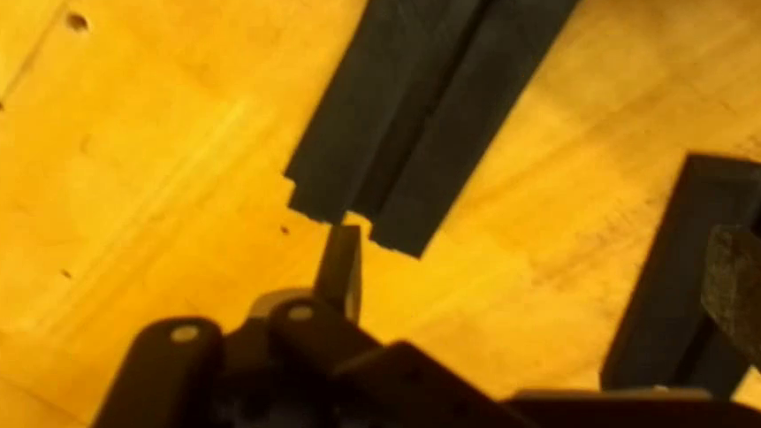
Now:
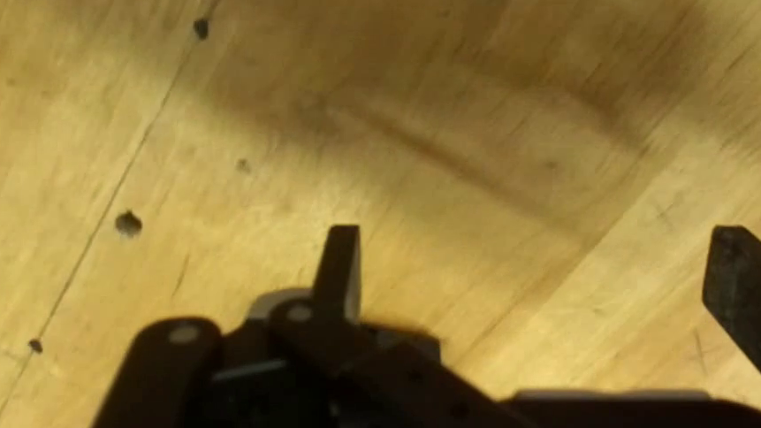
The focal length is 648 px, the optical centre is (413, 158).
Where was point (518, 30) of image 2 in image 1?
out of view
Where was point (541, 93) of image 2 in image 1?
out of view
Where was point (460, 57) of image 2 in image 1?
out of view
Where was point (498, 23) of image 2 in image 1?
out of view
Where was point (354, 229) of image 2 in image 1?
on the gripper
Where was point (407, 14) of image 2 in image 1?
out of view
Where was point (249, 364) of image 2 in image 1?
on the gripper
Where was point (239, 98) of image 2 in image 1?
out of view
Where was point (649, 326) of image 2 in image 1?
out of view
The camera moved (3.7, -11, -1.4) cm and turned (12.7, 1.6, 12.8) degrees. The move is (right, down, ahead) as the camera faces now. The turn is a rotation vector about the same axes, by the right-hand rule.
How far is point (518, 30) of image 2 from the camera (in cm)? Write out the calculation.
Same point in image 1: out of view, so can't triangulate
Estimated depth ≈ 20.1 cm
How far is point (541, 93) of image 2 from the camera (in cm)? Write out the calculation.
Same point in image 1: out of view, so can't triangulate
Estimated depth ≈ 21.0 cm
